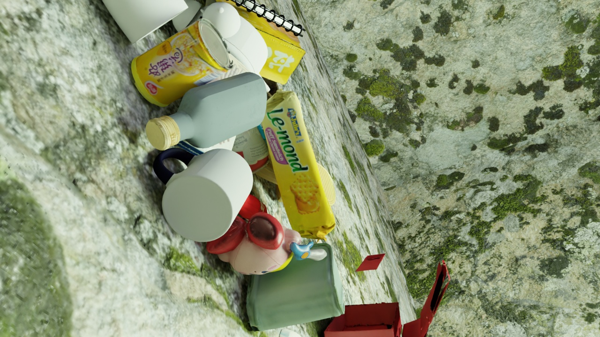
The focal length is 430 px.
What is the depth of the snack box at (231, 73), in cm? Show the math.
Edge pixels: (245, 65), (194, 155)
Actual size ≈ 13.8 cm
Apparent size = √((245 - 194)² + (155 - 65)²) = 103 px
Depth = focal length · actual size / apparent size = 430 · 13.8 / 103 = 57.6 cm
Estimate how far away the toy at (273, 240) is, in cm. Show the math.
Edge pixels: (207, 243), (326, 255)
Actual size ≈ 15.6 cm
Apparent size = √((326 - 207)² + (255 - 243)²) = 120 px
Depth = focal length · actual size / apparent size = 430 · 15.6 / 120 = 55.9 cm
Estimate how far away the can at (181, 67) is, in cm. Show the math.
Edge pixels: (138, 90), (222, 40)
Actual size ≈ 11.8 cm
Apparent size = √((222 - 138)² + (90 - 40)²) = 98 px
Depth = focal length · actual size / apparent size = 430 · 11.8 / 98 = 51.8 cm
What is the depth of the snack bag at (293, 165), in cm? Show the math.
Edge pixels: (277, 91), (325, 240)
Actual size ≈ 25.0 cm
Apparent size = √((325 - 277)² + (240 - 91)²) = 157 px
Depth = focal length · actual size / apparent size = 430 · 25.0 / 157 = 68.5 cm
